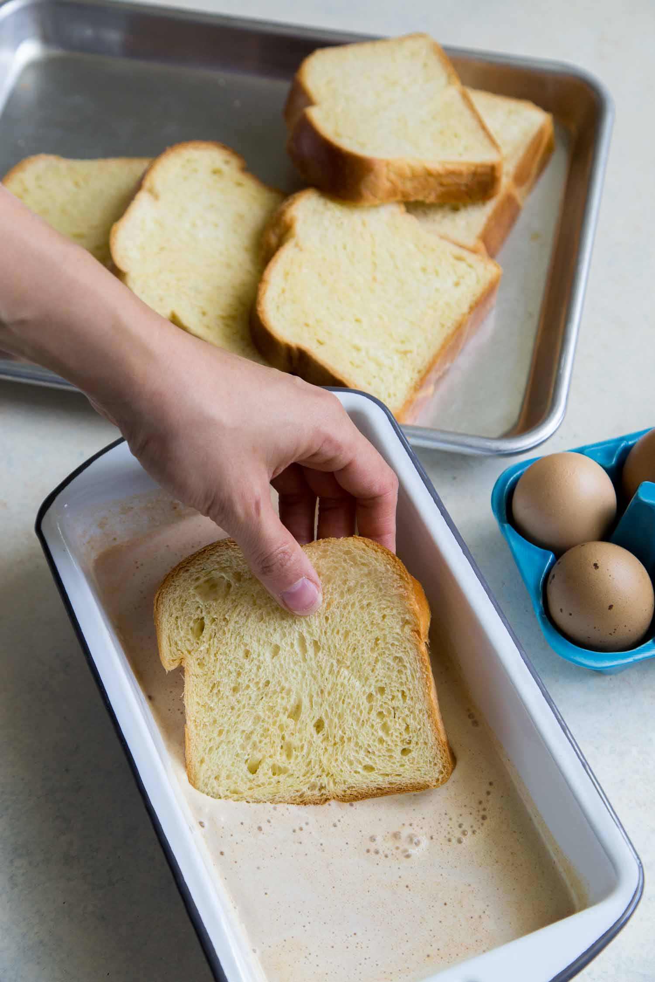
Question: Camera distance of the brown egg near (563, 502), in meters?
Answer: 0.557 m.

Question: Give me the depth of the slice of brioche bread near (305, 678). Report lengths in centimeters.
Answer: 51.8 cm.

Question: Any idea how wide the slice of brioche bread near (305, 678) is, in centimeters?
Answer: 10.9 cm.

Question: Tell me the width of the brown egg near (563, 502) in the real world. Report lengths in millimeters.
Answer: 43 mm.

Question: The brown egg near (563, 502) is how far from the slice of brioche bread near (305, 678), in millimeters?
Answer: 131 mm.

